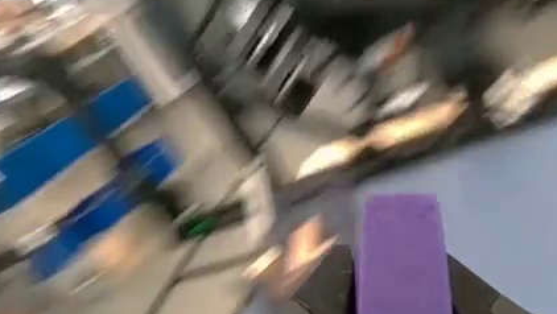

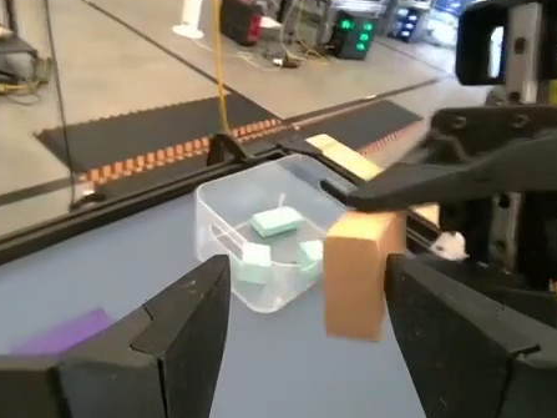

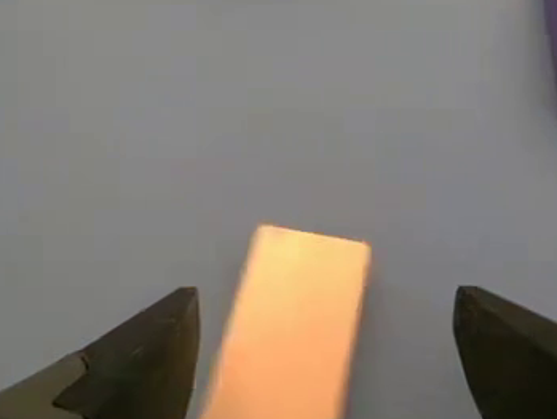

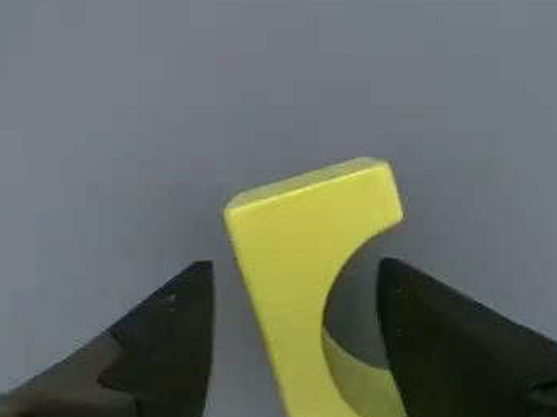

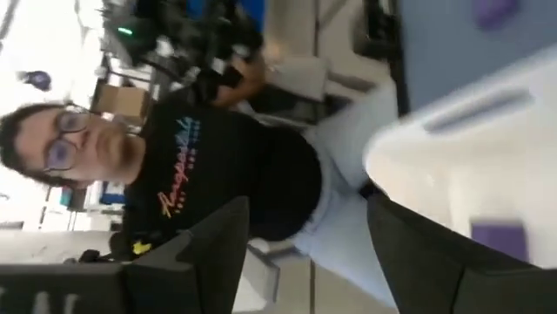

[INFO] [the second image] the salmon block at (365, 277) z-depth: 111 mm
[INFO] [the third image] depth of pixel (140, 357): 72 mm
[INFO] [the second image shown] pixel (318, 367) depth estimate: 385 mm
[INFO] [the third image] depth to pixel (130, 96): 187 mm
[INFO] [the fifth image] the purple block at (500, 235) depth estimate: 184 mm
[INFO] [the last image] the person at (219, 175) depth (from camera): 503 mm
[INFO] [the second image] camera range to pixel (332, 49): 4436 mm
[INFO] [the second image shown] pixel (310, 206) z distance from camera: 557 mm
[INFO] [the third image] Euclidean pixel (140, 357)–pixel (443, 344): 84 mm
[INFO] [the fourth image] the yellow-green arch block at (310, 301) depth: 90 mm
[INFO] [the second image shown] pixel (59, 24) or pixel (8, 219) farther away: pixel (59, 24)
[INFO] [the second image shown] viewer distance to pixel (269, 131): 2668 mm
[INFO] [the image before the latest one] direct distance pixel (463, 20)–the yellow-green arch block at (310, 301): 71 mm
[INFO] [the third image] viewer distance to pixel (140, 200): 161 mm
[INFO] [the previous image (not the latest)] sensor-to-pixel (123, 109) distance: 116 mm
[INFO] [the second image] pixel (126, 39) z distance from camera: 3346 mm
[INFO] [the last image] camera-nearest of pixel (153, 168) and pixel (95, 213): pixel (153, 168)
